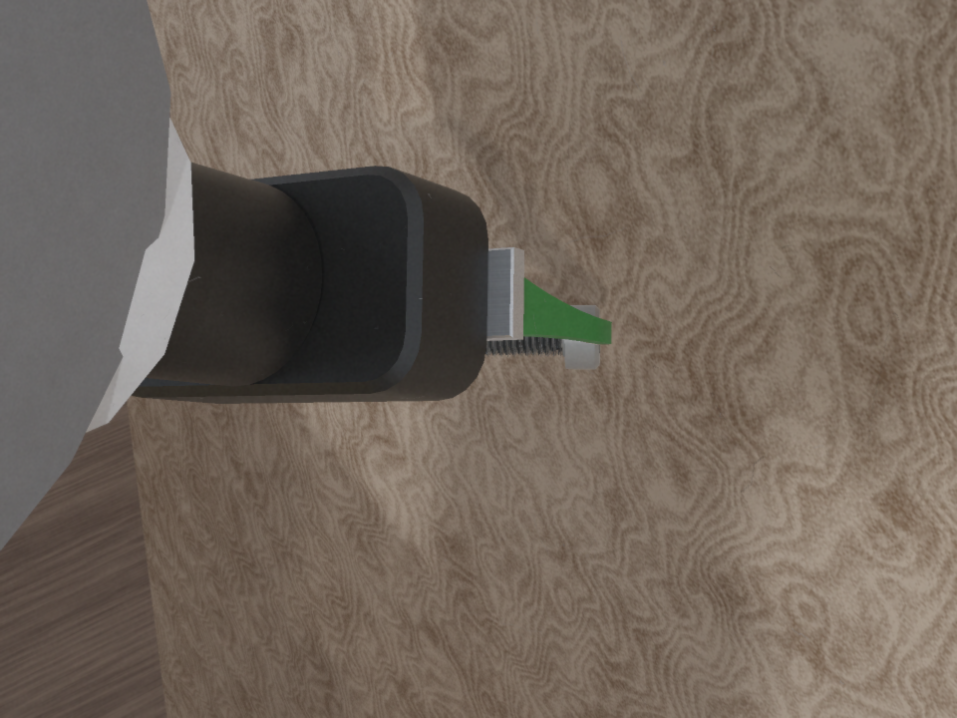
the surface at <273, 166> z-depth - 0.665 meters
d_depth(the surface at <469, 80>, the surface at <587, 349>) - 0.087 meters
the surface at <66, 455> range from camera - 0.232 meters
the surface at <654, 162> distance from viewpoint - 0.432 meters
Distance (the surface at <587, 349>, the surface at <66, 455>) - 0.206 meters
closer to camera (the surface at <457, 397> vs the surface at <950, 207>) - the surface at <950, 207>
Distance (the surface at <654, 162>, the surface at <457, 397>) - 0.193 meters
